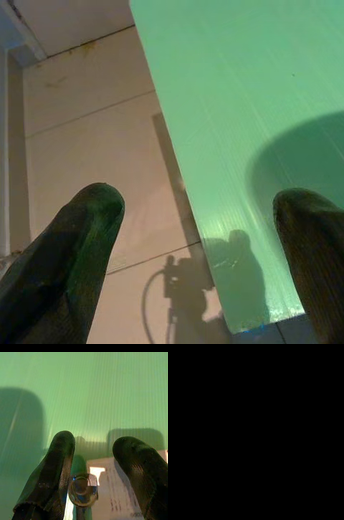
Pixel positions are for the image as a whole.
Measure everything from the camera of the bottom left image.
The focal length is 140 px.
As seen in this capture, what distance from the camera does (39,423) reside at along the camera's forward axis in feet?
0.474

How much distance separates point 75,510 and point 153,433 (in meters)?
0.090

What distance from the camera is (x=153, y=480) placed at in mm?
62

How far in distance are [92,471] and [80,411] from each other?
0.200 feet

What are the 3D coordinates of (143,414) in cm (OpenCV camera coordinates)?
(5.5, -2.0, 13.1)

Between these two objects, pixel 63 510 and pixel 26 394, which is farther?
pixel 26 394

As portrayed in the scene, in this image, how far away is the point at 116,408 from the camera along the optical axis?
13.7 centimetres

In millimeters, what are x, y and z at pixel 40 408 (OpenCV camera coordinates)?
(-46, -29, 150)

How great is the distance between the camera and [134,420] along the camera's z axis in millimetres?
130

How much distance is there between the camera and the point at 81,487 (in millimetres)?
106

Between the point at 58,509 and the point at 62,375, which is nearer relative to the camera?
the point at 58,509

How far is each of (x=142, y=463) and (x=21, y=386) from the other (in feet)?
0.515

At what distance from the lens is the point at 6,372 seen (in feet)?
0.579

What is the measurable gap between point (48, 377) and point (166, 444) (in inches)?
5.57

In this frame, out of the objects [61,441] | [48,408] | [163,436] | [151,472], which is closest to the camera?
[151,472]

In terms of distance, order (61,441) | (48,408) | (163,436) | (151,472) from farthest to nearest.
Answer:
1. (48,408)
2. (163,436)
3. (61,441)
4. (151,472)

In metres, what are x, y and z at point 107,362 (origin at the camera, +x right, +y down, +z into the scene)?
(0.026, -0.083, 0.157)

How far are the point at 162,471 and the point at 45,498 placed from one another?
0.166 feet

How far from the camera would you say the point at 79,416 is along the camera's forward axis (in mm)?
141

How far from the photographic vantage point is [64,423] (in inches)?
5.53

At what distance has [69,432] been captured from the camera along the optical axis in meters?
0.099

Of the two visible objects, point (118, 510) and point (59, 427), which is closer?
point (118, 510)

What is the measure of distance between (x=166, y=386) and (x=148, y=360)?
0.037m
